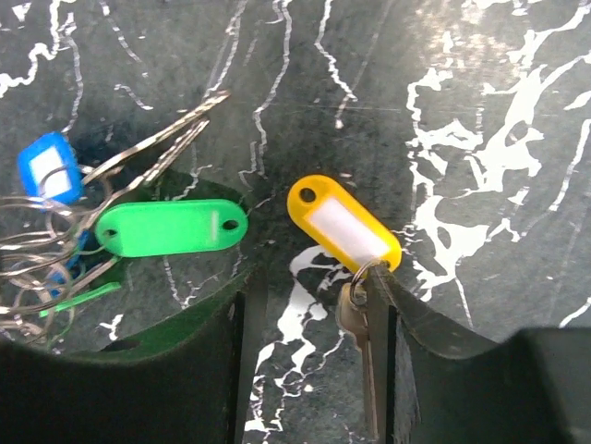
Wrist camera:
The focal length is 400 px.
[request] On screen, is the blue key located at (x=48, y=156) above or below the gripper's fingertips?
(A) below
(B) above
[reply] B
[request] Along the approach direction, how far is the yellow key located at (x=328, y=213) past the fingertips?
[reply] 1.3 cm
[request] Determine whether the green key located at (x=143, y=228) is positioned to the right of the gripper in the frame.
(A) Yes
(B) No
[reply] B
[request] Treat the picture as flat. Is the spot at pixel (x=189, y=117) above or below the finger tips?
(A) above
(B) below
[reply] A
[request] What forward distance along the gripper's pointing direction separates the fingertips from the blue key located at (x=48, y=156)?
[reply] 1.6 cm
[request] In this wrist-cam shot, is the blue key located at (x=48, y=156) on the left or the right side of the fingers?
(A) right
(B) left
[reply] B
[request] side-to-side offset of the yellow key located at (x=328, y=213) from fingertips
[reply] Right by 0.5 cm
